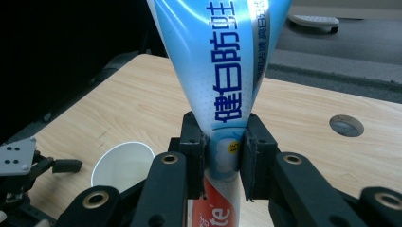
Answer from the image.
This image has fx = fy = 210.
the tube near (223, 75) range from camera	3 inches.
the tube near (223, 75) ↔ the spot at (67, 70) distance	60 inches.
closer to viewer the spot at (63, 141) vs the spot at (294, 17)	The spot at (63, 141).
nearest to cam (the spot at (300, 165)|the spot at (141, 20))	The spot at (300, 165).
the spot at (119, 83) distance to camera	21 inches.
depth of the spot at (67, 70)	52 inches.
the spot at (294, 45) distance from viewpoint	64 inches.
